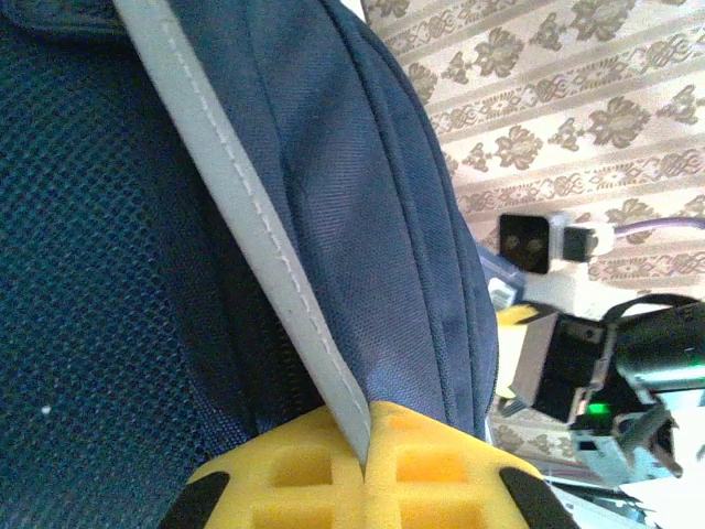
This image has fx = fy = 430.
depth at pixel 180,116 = 0.060 m
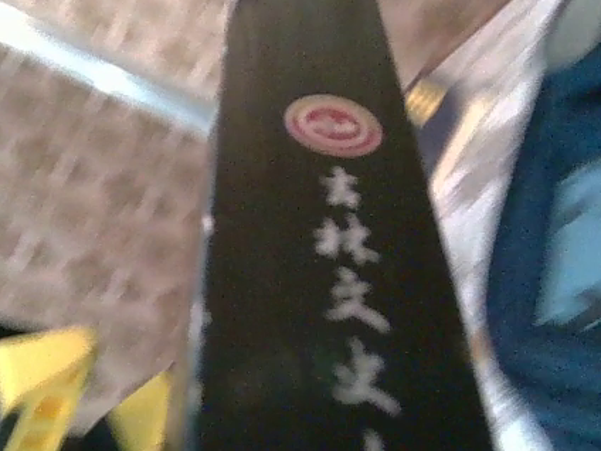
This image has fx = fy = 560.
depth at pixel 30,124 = 0.801 m
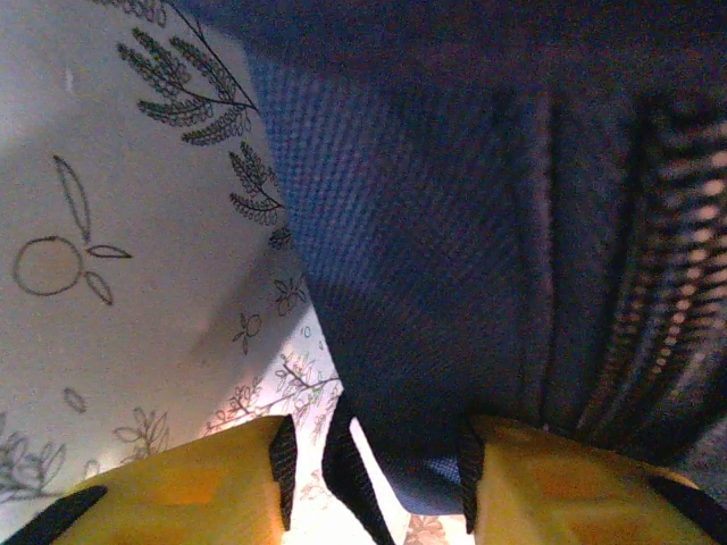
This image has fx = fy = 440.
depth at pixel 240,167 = 0.085 m
